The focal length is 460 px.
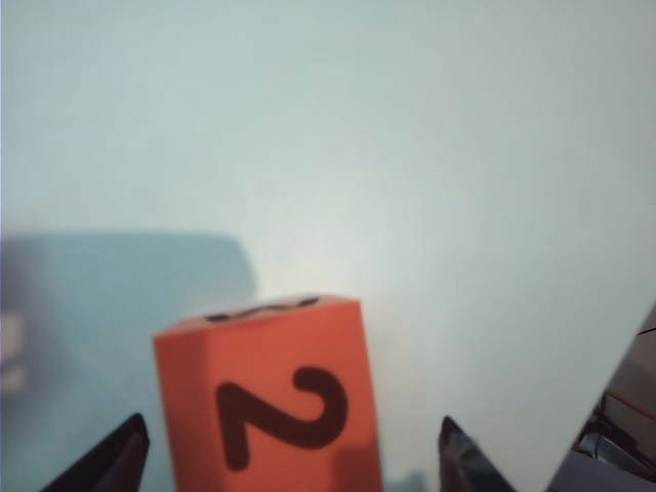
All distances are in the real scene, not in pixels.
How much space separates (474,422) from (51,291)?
0.153 m

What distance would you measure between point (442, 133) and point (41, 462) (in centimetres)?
17.6

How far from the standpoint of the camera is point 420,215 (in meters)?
0.173

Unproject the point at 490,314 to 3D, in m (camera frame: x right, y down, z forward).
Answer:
(0.058, 0.025, 0.177)

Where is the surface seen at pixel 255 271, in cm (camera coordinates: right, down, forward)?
(-2.8, 0.8, 16.1)

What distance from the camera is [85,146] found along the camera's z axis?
152mm

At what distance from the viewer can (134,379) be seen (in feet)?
0.504

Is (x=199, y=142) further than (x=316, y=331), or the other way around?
(x=199, y=142)

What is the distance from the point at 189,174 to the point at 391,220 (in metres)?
0.073

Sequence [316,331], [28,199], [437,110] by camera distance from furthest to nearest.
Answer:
[437,110] > [28,199] > [316,331]

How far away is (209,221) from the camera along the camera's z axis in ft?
0.520

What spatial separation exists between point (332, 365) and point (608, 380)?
133mm

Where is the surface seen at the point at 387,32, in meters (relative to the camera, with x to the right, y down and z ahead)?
(0.019, -0.079, 0.172)

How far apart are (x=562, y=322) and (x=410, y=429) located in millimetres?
73

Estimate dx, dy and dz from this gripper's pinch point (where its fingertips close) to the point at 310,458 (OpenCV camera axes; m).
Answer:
(0.003, 0.013, 0.017)

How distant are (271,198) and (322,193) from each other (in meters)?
0.018

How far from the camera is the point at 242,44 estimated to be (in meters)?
0.162

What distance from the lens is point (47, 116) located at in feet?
0.491

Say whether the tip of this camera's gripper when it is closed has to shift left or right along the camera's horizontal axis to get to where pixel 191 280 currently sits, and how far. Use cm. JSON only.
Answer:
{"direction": "left", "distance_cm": 4.0}

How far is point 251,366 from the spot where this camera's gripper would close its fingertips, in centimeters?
2.1

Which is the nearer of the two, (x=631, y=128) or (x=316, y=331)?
(x=316, y=331)

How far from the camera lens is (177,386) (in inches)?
4.22

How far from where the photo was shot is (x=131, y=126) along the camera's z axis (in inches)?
6.08

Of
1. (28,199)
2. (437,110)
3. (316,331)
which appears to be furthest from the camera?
(437,110)

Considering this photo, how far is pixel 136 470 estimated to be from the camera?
0.297 ft

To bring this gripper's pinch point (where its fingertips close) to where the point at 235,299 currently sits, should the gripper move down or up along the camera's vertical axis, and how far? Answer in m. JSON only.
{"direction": "up", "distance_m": 0.020}

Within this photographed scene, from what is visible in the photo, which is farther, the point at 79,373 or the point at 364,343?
the point at 79,373
